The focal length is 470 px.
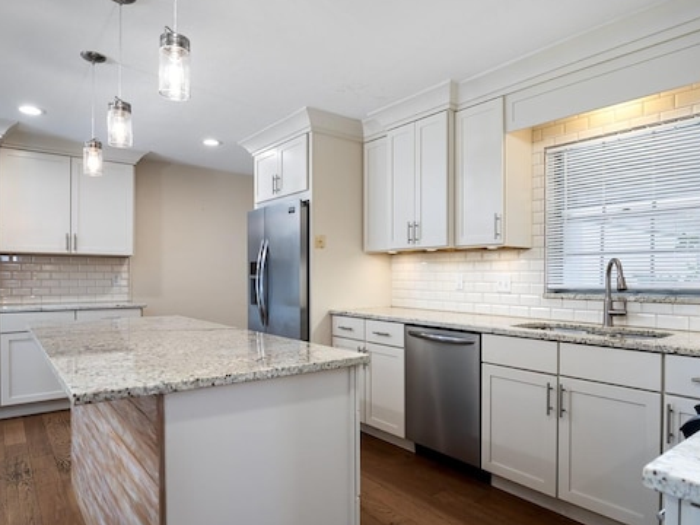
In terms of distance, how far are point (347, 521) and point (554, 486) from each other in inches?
47.1

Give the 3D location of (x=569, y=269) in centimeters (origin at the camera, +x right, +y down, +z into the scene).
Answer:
(134, 4, 281)

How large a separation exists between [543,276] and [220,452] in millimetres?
2282

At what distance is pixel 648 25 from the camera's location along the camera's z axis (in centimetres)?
216

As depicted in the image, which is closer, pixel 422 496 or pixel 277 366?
pixel 277 366

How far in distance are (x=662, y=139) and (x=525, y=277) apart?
108 cm

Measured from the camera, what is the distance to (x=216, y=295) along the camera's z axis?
5583 mm

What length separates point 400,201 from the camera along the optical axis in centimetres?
350

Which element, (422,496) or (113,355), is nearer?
(113,355)

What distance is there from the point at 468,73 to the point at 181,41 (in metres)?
1.87

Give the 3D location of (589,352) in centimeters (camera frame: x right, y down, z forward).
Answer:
(109, 41, 209)

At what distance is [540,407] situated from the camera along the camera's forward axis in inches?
89.8

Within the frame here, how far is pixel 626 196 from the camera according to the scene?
2575mm

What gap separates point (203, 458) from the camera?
4.24 ft

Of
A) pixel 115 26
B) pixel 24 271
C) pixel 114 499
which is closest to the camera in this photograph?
pixel 114 499

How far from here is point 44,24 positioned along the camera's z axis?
2341 millimetres

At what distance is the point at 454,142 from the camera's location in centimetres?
315

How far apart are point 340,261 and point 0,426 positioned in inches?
119

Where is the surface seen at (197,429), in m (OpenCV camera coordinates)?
(-0.41, 0.45, 1.29)

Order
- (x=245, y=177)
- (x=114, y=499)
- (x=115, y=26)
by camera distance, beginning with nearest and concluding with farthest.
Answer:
(x=114, y=499) → (x=115, y=26) → (x=245, y=177)

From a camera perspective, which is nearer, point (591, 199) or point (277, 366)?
point (277, 366)

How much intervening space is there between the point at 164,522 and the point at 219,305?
4494mm

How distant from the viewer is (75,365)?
4.71ft
